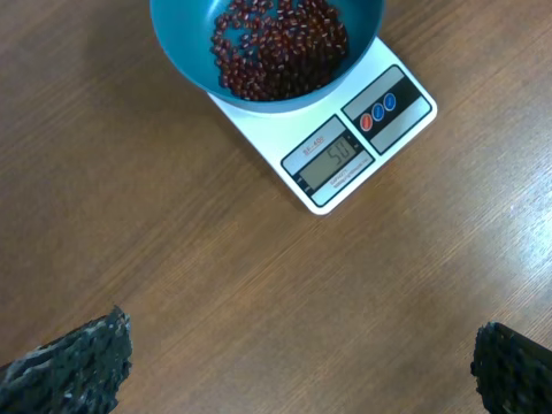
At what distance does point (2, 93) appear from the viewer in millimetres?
392

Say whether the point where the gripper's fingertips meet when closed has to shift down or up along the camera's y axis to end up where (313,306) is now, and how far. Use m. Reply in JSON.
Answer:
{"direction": "down", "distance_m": 0.056}

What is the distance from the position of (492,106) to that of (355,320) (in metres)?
0.242

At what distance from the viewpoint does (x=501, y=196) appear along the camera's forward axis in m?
0.331

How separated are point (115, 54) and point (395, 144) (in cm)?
28.9

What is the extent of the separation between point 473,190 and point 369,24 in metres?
0.177

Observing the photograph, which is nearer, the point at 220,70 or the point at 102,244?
the point at 220,70

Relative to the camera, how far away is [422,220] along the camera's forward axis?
336 millimetres

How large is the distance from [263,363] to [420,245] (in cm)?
17.7

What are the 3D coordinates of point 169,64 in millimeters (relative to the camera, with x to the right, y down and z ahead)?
(-104, -140, 379)

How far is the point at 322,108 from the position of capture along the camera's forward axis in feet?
1.096

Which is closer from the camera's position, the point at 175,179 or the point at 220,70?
the point at 220,70

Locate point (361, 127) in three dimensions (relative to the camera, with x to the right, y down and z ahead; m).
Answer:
(0.078, -0.072, 0.332)

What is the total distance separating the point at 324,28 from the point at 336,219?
16.8 centimetres

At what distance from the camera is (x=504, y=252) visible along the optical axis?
325mm

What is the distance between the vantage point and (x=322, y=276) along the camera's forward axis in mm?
339

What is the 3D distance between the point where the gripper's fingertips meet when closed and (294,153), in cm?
25.2

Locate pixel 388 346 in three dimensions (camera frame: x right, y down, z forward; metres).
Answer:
(0.100, 0.125, 0.326)

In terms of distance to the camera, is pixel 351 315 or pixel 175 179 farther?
pixel 175 179

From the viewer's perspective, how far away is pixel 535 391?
0.235 feet

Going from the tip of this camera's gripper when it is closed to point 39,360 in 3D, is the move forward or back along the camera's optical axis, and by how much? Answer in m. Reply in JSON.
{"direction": "back", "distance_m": 0.023}

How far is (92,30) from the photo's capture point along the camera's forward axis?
391 millimetres

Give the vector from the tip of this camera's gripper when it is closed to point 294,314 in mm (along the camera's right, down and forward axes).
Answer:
(10, 63, 242)

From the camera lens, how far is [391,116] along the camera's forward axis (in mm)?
332

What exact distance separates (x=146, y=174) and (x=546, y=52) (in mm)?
408
